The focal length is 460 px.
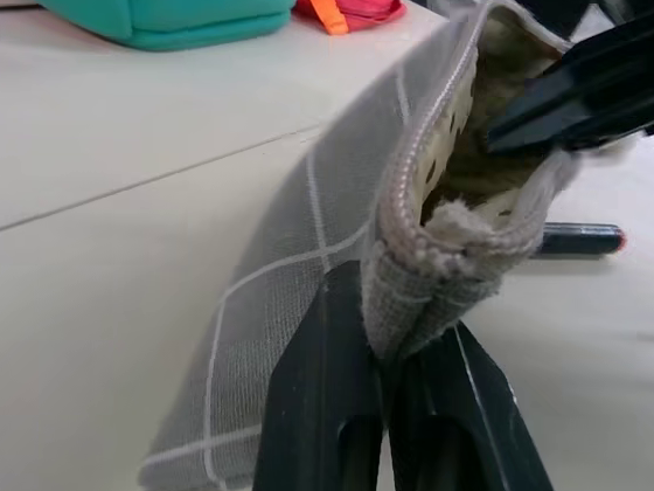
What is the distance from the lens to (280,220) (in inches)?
4.81

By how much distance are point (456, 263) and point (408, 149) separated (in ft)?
0.069

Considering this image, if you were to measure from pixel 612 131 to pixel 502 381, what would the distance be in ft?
0.339

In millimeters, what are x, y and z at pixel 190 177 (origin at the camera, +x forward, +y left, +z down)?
(257, 75, -38)

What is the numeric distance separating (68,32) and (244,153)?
21.1cm

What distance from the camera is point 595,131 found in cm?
12.8

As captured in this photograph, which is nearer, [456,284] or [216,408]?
[456,284]

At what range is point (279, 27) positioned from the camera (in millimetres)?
436

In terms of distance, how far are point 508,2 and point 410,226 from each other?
96 mm

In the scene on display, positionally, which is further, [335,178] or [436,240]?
[335,178]

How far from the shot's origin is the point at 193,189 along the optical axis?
0.818ft

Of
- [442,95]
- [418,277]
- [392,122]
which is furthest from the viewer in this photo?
[392,122]

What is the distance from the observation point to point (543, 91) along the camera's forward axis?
0.423 feet

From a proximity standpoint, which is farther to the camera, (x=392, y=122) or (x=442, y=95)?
(x=392, y=122)

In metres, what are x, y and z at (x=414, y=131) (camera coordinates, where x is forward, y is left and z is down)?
(0.071, -0.013, -0.018)

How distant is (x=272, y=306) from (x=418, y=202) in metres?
0.053

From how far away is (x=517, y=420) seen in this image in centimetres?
5.8

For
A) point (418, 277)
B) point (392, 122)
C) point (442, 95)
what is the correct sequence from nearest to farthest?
1. point (418, 277)
2. point (442, 95)
3. point (392, 122)

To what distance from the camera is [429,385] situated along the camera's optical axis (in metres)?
0.060

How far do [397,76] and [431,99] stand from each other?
0.163ft

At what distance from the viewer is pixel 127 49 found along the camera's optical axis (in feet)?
1.201

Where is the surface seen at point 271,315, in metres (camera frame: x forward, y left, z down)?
(0.103, 0.012, 0.015)

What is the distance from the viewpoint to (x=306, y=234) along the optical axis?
115mm
